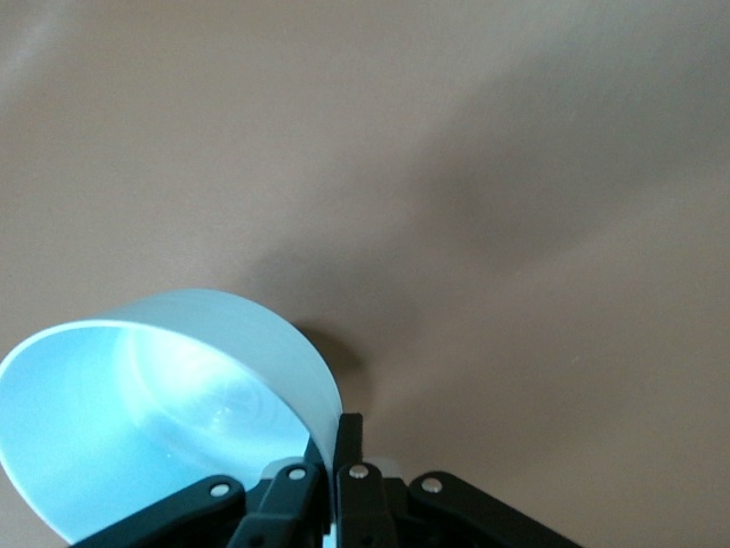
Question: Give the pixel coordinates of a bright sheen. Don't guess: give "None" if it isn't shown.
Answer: <148, 399>

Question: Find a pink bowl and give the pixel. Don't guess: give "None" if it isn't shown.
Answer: None

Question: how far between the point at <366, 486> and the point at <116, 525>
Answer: approx 5.7 cm

